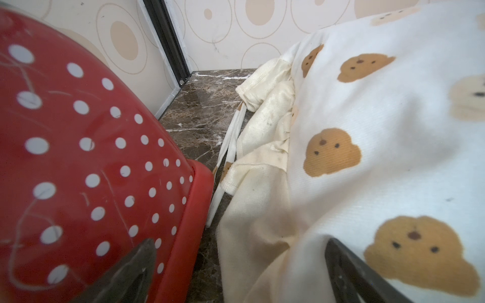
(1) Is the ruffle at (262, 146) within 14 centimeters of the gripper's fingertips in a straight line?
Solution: Yep
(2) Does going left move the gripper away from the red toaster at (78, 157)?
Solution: Nope
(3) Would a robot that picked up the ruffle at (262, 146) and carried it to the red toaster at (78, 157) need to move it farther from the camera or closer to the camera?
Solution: Closer
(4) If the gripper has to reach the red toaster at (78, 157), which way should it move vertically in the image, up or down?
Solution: Up
